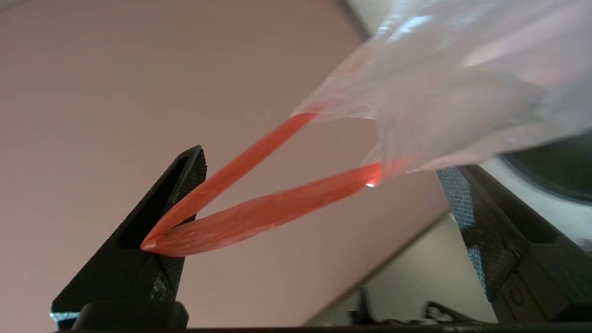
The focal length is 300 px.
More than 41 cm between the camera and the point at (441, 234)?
Yes.

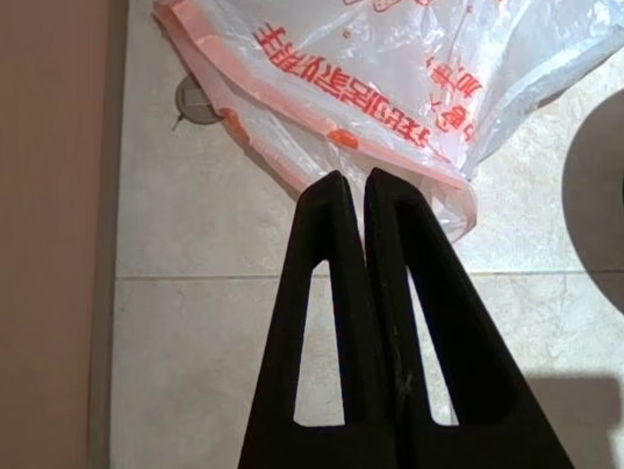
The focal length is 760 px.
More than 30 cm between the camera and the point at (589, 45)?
Yes.

